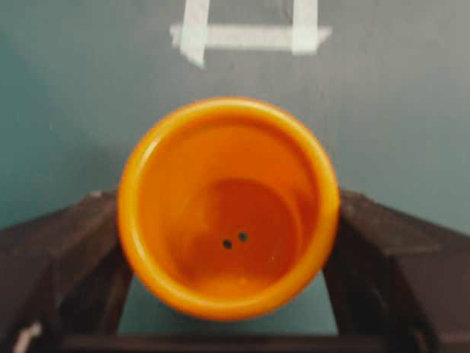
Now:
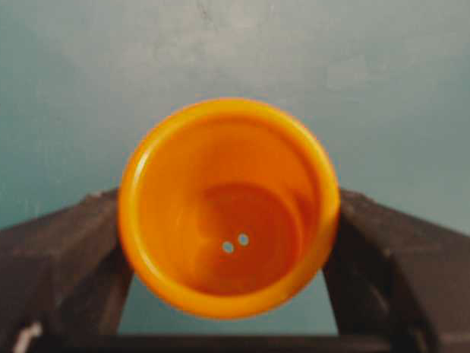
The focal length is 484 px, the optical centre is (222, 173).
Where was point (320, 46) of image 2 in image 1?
out of view
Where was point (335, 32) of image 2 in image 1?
out of view
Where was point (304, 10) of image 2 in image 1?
out of view
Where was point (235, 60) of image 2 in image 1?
hidden
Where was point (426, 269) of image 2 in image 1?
on the gripper
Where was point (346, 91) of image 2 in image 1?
out of view
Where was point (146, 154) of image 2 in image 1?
moved
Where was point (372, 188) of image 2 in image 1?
out of view
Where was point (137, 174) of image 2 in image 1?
moved
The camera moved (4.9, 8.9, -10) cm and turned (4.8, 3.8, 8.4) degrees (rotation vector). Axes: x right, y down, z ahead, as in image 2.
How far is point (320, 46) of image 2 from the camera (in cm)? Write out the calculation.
Same point in image 1: out of view, so can't triangulate
Depth ~ 27.7 cm
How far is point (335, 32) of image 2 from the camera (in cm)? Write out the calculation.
Same point in image 1: out of view, so can't triangulate
Depth ~ 28.2 cm
